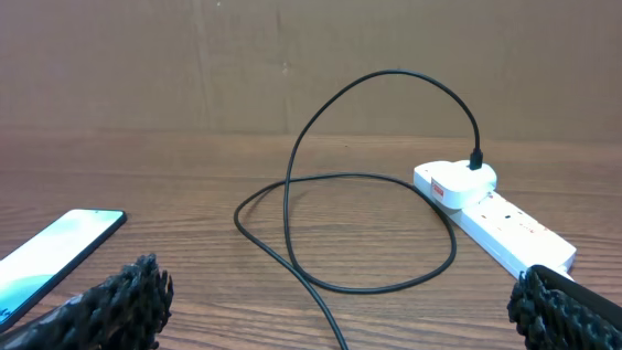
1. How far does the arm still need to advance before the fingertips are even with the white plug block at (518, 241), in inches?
roughly 7.9 in
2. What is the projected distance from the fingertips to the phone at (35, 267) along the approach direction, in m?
roughly 0.190 m
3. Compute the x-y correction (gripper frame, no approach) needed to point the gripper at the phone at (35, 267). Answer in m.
0.304 m left, 0.174 m down
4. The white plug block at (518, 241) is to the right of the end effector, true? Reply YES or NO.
YES
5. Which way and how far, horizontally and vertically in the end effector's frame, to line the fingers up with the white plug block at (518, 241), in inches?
6.3 in right, 5.8 in down
